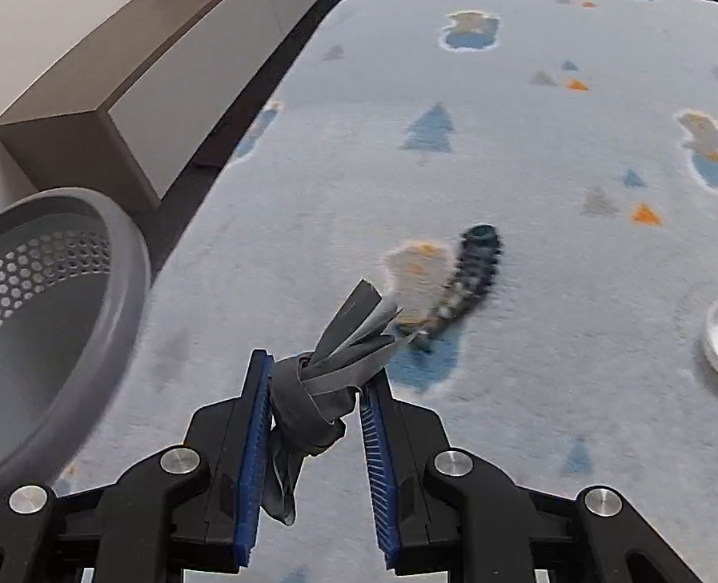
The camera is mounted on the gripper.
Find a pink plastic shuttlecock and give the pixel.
No pink plastic shuttlecock in this image
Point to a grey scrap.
313,398
